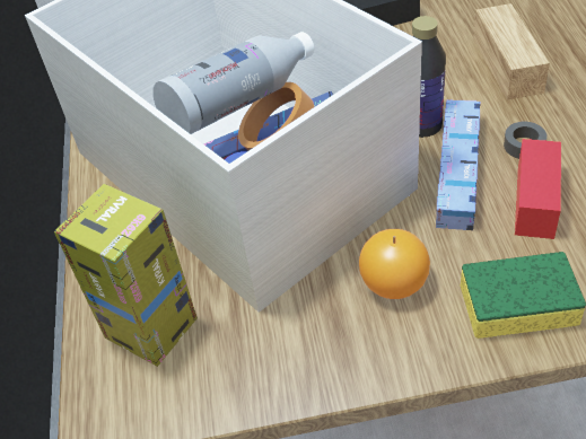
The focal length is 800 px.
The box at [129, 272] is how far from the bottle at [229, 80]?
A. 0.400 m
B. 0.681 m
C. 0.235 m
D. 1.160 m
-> C
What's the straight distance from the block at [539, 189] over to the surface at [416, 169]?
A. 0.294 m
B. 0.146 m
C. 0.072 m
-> B
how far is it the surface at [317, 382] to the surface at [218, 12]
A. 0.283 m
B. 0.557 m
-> B
